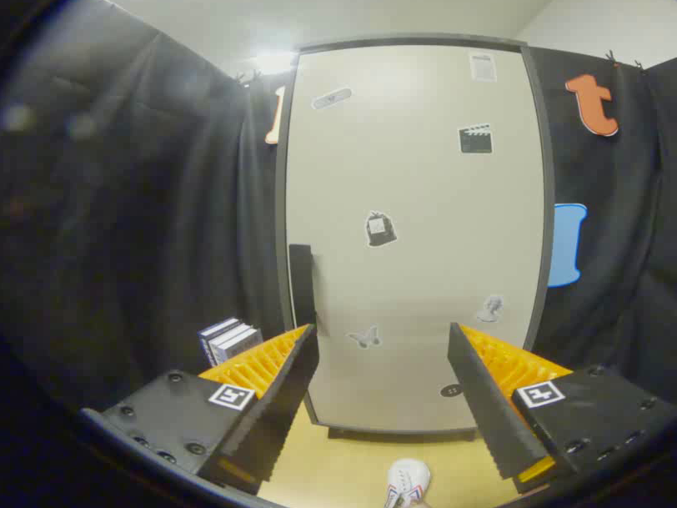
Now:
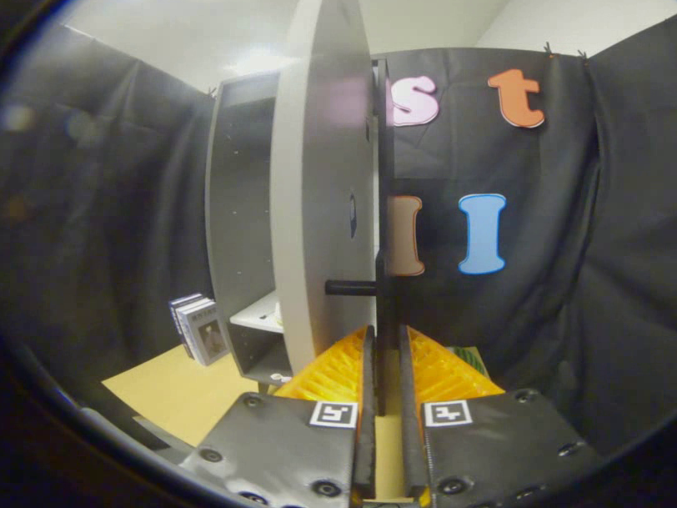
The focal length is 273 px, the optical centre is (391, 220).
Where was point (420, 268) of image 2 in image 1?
hidden
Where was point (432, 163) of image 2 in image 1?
hidden
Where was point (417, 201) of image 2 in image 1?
hidden
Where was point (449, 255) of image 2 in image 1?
hidden
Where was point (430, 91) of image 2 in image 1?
hidden
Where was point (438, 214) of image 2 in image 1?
hidden
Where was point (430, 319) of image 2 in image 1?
hidden
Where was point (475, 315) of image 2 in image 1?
[547, 323]
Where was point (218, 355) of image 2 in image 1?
hidden
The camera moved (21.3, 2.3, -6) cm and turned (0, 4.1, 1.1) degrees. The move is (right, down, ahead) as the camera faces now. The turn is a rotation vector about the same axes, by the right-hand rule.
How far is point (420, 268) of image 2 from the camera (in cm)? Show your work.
Same point in image 1: hidden, so can't triangulate
Depth by eye: about 95.6 cm
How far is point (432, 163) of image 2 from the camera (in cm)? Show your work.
Same point in image 1: hidden, so can't triangulate
Depth by eye: about 92.1 cm
